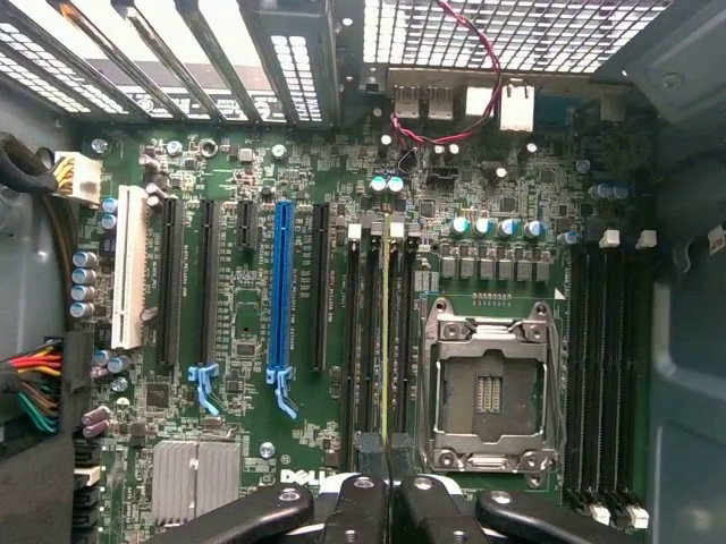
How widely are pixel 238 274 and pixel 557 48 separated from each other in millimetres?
190

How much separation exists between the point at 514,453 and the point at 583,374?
58 millimetres

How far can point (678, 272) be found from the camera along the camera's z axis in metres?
0.234

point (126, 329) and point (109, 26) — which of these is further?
point (126, 329)

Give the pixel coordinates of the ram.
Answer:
[386,322]

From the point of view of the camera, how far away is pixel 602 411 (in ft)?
0.808

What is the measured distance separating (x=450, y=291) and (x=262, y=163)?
12.7 cm

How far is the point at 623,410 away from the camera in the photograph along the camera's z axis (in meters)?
0.245

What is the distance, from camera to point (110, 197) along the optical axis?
9.70 inches

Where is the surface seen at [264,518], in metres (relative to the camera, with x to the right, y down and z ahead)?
(-0.017, 0.043, 0.078)

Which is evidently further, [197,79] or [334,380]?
[334,380]

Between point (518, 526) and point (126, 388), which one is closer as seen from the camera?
point (518, 526)

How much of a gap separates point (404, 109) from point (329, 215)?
0.069 metres

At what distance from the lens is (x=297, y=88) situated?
19.7 centimetres

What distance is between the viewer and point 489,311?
0.813ft

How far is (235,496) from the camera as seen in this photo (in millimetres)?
239

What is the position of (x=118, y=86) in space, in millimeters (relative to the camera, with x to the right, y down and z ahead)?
(-113, -89, 205)

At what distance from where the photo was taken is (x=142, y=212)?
0.240 metres
